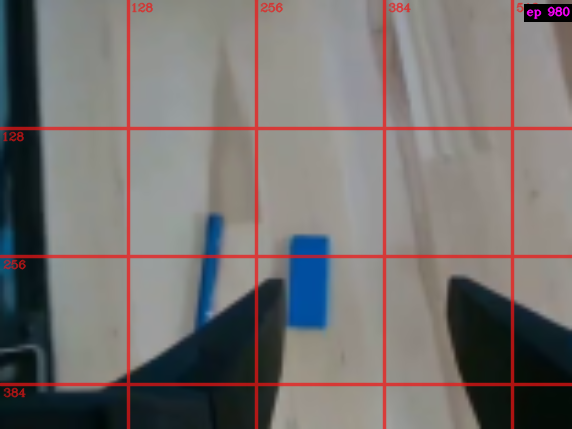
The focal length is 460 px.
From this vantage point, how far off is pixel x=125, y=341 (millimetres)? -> 269 mm
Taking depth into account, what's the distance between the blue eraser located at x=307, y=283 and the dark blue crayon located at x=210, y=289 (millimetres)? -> 56 mm
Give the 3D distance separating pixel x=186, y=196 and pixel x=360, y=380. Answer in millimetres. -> 144 mm
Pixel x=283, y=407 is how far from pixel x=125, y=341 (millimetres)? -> 98 mm
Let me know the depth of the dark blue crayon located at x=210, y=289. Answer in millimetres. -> 262 mm
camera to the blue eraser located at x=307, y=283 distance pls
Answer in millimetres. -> 252 mm
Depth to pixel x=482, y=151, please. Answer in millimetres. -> 246 mm
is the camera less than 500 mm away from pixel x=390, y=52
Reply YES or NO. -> YES
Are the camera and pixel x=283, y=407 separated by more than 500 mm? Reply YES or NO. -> NO
